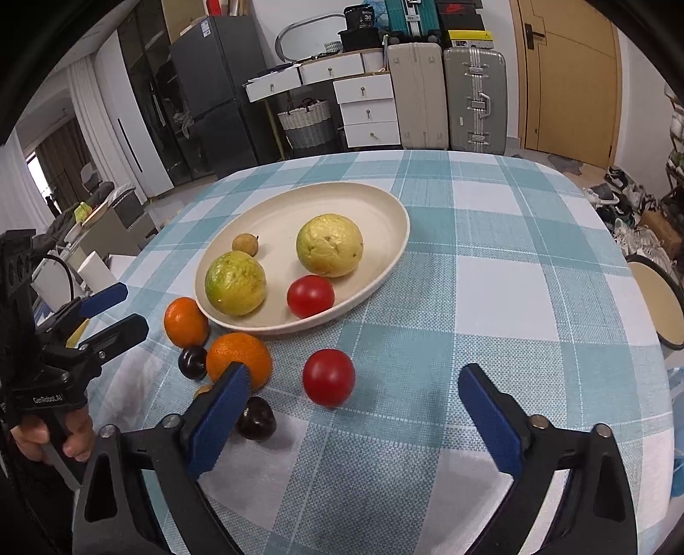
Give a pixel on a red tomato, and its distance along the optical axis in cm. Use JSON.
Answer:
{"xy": [311, 296], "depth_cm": 16.1}

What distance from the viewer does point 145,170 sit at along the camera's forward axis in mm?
2031

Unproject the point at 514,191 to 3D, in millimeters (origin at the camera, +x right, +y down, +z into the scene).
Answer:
(195, -127, 259)

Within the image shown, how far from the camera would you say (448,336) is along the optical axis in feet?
0.518

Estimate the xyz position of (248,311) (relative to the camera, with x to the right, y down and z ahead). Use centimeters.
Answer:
(-7.7, 1.2, 18.0)

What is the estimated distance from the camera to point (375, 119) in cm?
132.7

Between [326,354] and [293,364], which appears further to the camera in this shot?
[293,364]

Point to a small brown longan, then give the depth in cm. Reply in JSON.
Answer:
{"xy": [245, 244], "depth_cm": 23.4}

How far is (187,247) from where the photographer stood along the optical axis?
313mm

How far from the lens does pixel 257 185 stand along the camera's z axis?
403 mm

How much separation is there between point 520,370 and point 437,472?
77mm

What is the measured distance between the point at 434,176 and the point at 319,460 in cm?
33.1

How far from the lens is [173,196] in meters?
2.242

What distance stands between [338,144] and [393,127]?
17.71 inches

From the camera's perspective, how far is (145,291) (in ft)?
0.878

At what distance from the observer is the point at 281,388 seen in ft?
0.507

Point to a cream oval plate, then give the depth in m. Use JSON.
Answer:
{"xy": [342, 200], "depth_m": 0.273}

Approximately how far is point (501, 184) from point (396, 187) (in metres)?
0.138

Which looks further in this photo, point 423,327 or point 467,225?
point 467,225

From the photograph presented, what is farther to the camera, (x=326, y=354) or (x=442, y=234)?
(x=442, y=234)
